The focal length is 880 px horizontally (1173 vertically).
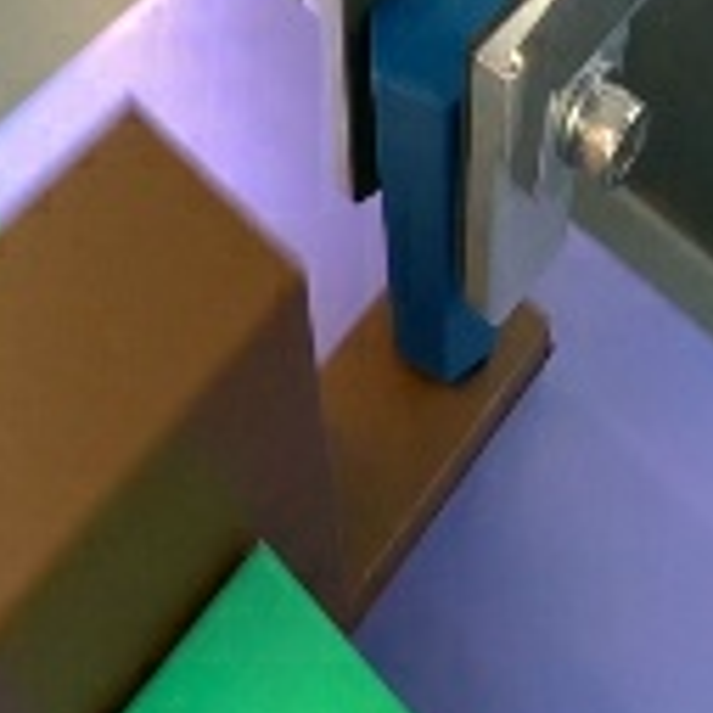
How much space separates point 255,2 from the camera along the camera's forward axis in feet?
0.764

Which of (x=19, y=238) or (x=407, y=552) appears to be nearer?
(x=19, y=238)

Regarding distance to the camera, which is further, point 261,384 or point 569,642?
point 569,642

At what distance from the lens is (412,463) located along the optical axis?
0.165 metres

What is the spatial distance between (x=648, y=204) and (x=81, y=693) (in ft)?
0.712

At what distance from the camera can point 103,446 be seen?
0.087 meters

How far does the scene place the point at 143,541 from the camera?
93 millimetres

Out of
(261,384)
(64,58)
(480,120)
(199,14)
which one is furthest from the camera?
(64,58)

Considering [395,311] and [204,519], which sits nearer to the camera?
[204,519]

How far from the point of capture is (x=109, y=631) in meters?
0.095

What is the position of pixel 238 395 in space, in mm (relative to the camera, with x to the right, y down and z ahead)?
(-13, 3, 96)

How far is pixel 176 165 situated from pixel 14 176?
0.411 ft

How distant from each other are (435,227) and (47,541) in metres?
0.078

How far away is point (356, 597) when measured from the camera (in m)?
0.155

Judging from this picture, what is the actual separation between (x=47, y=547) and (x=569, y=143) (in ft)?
0.254

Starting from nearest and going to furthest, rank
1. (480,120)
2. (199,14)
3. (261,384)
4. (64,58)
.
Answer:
(261,384) → (480,120) → (199,14) → (64,58)

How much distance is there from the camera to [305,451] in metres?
0.112

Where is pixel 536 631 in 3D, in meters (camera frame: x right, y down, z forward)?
(0.033, 0.038, 0.158)

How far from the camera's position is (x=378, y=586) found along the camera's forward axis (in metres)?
0.160

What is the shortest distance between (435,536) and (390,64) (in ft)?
0.230

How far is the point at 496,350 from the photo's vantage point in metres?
0.173

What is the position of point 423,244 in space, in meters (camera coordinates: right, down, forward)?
(0.011, -0.014, 0.147)

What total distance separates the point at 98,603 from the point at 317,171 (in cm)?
12.9
